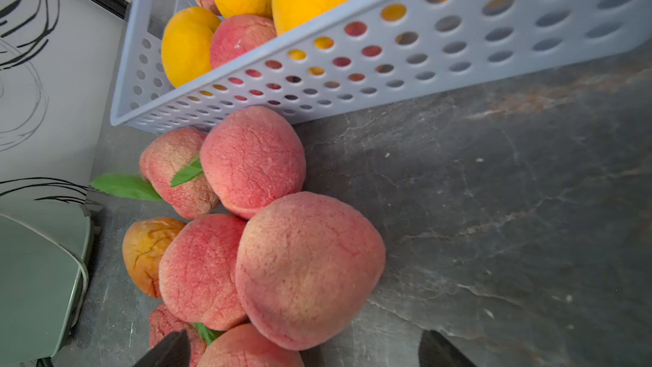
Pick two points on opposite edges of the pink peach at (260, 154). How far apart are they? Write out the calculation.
Actual span: about 5.8 cm
Endpoints: (209, 183), (296, 135)
Span in pixels = sqrt((296 - 209)^2 + (183 - 135)^2) = 99 px
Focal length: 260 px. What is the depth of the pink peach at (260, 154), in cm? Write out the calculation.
Depth = focal length * actual span / span in pixels = 260 * 5.8 / 99 = 15.2 cm
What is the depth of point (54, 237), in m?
0.384
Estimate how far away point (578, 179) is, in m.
0.107
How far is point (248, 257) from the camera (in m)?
0.117
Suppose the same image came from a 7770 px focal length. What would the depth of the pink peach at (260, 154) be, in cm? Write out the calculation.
Depth = focal length * actual span / span in pixels = 7770 * 5.8 / 99 = 455.2 cm
